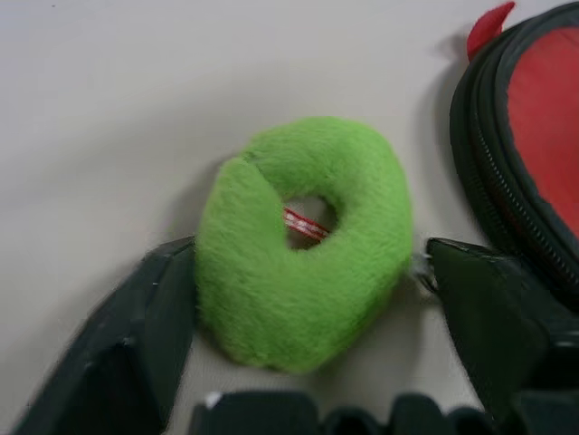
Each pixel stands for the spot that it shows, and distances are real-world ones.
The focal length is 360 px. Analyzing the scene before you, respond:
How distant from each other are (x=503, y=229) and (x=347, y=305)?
2.28 inches

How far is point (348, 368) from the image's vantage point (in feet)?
0.304

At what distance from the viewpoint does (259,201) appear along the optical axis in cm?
8.9

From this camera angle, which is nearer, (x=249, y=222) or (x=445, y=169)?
(x=249, y=222)

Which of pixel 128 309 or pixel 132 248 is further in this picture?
pixel 132 248

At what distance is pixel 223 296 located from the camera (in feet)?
0.268

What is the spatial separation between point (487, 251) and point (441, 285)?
0.048 ft

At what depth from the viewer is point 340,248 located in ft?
0.290

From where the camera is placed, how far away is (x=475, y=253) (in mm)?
78

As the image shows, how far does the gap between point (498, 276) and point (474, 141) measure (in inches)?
2.38

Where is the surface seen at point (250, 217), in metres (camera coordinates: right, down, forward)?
(-0.010, 0.000, 0.086)

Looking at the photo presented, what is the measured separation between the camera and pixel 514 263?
74 millimetres

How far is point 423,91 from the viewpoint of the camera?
143 mm

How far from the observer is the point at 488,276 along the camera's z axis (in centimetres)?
7.2

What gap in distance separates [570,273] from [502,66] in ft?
0.241

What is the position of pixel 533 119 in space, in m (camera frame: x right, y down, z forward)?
(0.088, -0.036, 0.127)

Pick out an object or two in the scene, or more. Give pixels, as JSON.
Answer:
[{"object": "charm", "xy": [302, 244]}]
